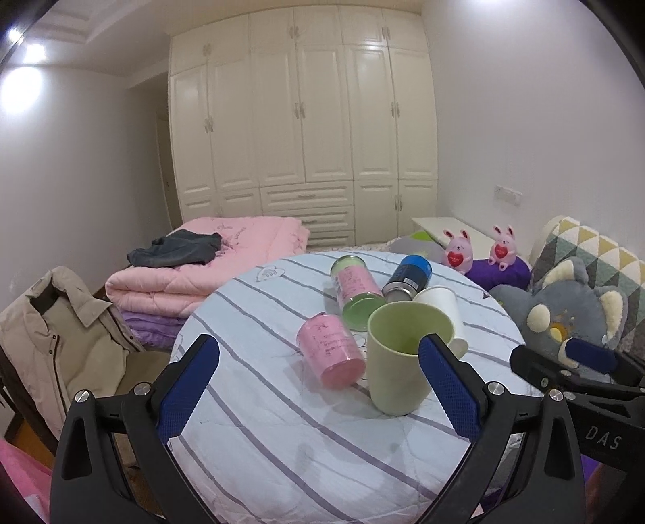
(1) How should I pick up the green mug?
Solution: Grip its sides gently and keep it upright.
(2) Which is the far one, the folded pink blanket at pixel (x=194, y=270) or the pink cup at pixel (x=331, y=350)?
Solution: The folded pink blanket.
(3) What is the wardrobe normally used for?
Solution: Storing clothes and bedding.
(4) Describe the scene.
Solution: A gripper is held in front of a rounded surface covered in striped white fabric, with several cups and similar containers on it. Behind it are folded bedding and a tall built-in closet. Soft toys sit on the right, and a jacket hangs over a chair on the left.
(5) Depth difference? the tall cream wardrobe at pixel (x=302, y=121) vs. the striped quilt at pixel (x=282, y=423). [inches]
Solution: 61.1 in.
